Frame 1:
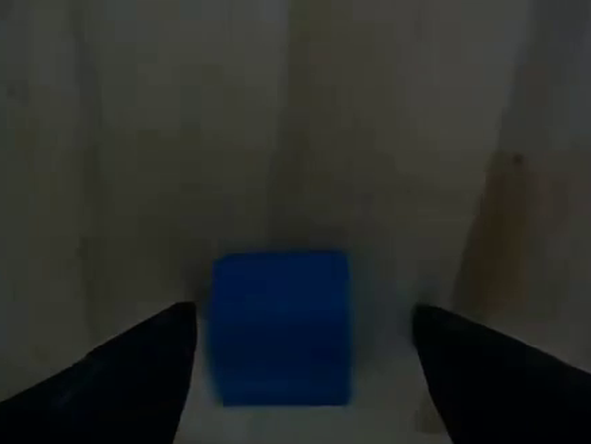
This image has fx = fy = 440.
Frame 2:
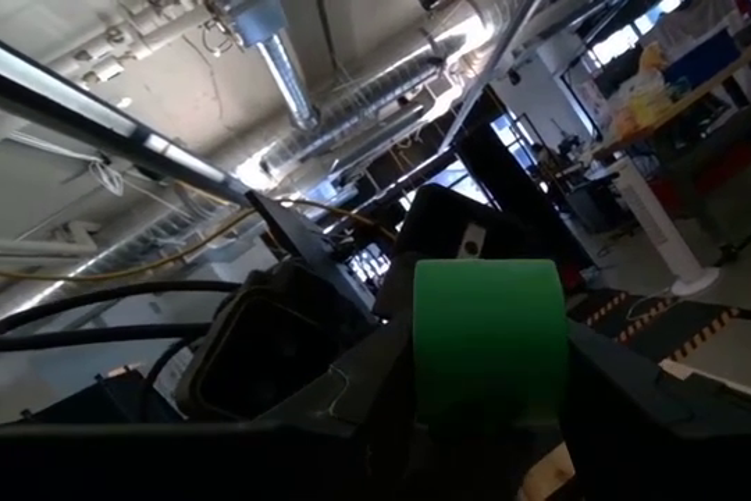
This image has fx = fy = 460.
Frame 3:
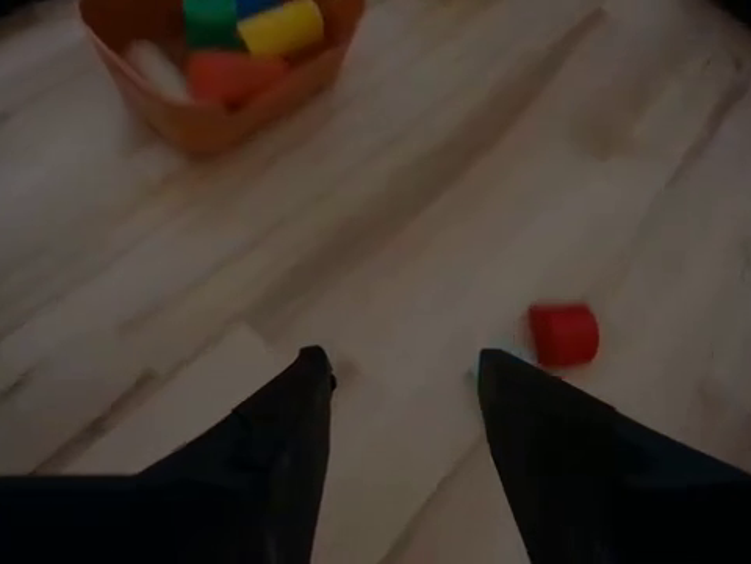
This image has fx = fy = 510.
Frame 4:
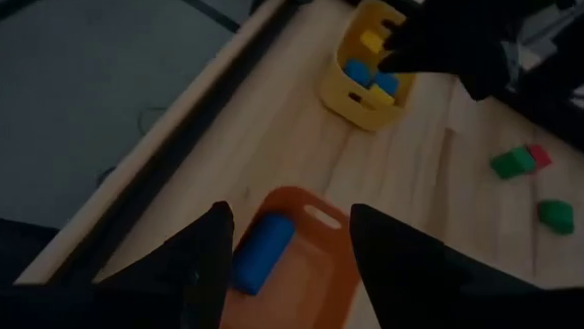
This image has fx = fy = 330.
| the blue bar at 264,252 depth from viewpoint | 0.253 meters |
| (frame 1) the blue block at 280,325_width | 0.031 meters |
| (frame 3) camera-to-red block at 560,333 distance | 0.289 meters |
